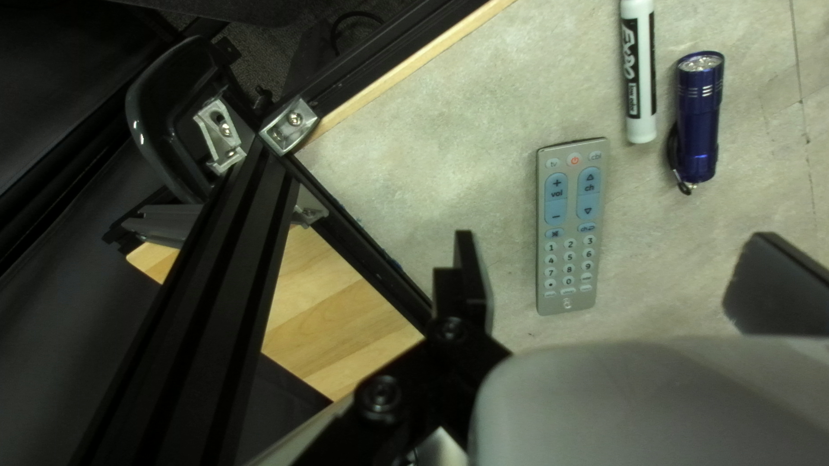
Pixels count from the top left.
the remote control seen at <571, 229> width ... 4.9 cm
the remote control seen at <571, 229> camera range ... 33.7 cm
